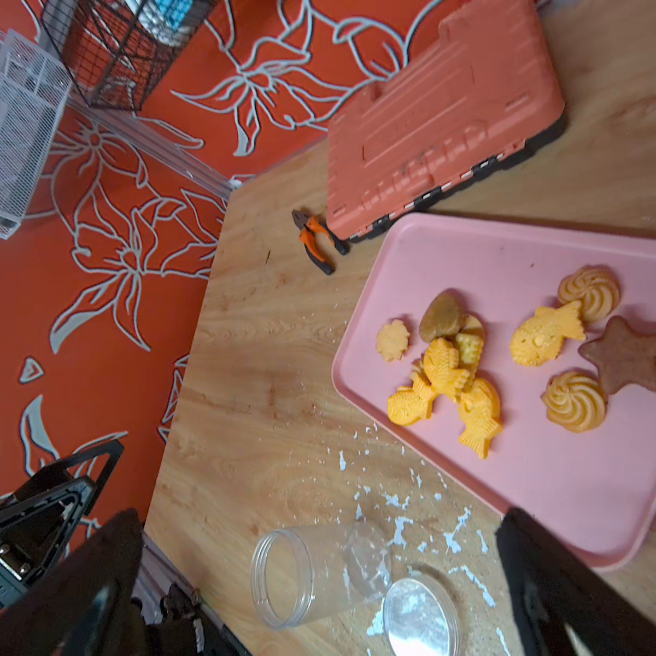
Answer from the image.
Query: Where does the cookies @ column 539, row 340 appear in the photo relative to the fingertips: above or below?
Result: Above.
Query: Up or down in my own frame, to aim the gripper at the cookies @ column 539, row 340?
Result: Down.
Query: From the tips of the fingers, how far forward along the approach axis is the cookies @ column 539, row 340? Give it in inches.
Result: 7.7 inches.
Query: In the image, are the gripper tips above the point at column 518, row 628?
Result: Yes.
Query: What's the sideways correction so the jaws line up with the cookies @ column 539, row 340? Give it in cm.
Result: 17.4 centimetres to the right.
